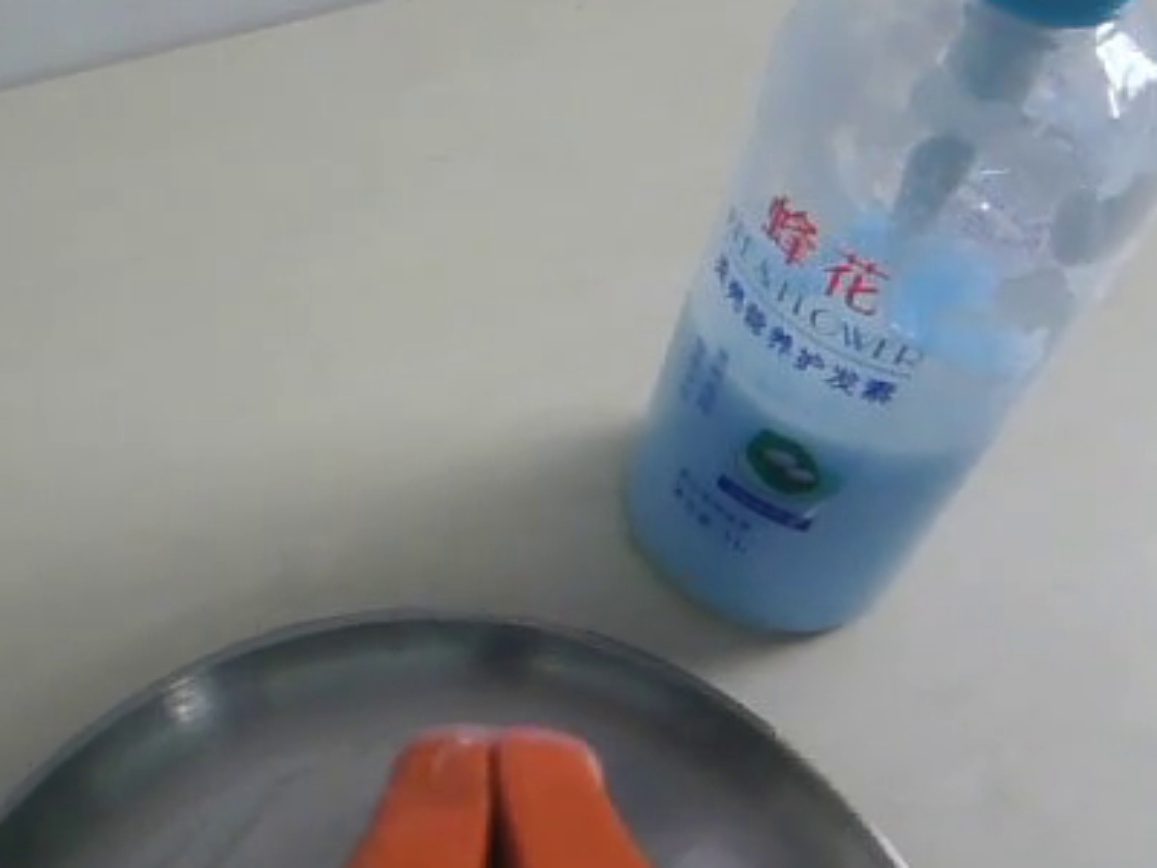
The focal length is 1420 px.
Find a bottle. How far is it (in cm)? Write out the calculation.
Location: (967, 137)
Edges: (758, 110), (1068, 317)
Apparent span = √((1068 - 758)² + (317 - 110)²) = 373 px
Physical span ≈ 7.9 cm
Depth = focal length × physical span / apparent span = 1420 × 7.9 / 373 = 30.1 cm
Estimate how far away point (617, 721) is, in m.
0.382
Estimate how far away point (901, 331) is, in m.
0.302
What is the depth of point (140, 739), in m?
0.360
